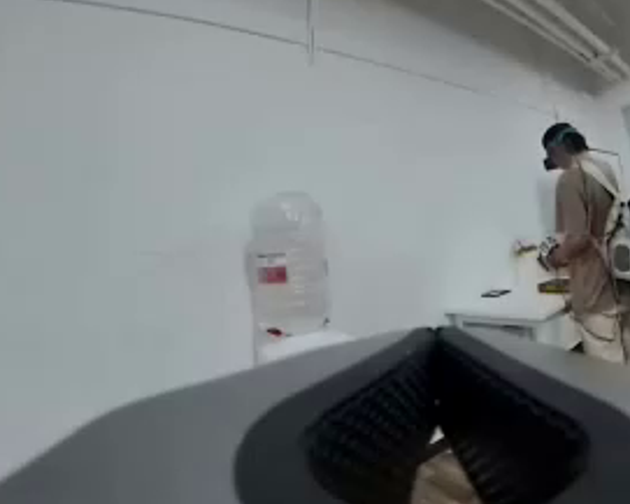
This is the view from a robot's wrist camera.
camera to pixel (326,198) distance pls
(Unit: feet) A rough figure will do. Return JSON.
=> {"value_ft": 5}
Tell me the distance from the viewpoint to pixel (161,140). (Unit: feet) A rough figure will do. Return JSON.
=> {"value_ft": 4}
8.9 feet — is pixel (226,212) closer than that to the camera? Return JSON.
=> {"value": true}
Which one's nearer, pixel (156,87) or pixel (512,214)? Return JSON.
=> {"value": "pixel (156,87)"}
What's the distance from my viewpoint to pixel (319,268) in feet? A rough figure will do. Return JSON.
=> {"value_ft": 4}
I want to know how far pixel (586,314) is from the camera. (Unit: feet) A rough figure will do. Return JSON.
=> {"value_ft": 4}
